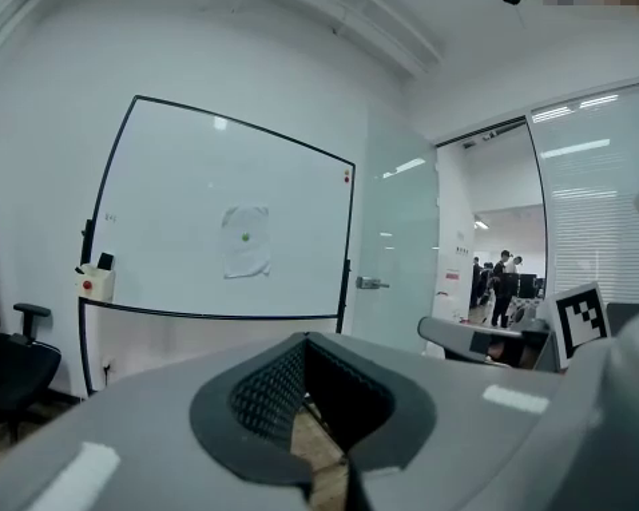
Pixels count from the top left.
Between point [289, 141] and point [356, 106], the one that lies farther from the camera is point [356, 106].
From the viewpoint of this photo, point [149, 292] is 640 mm away.
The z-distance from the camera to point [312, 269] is 1016 mm.
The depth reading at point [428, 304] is 1678 mm.
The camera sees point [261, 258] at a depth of 874 mm.
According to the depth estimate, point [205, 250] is 749 mm from the camera.
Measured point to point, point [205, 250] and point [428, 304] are 1766 mm apart.
